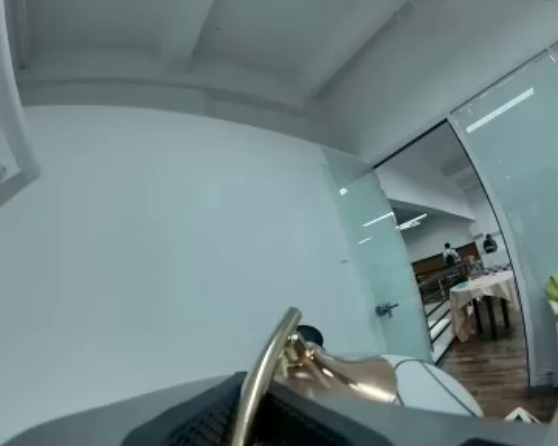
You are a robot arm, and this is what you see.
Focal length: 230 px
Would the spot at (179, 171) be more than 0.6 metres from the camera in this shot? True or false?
True.
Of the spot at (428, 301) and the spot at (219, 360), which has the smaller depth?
That would be the spot at (219, 360).
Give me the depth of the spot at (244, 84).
Estimated at 2.07 metres.
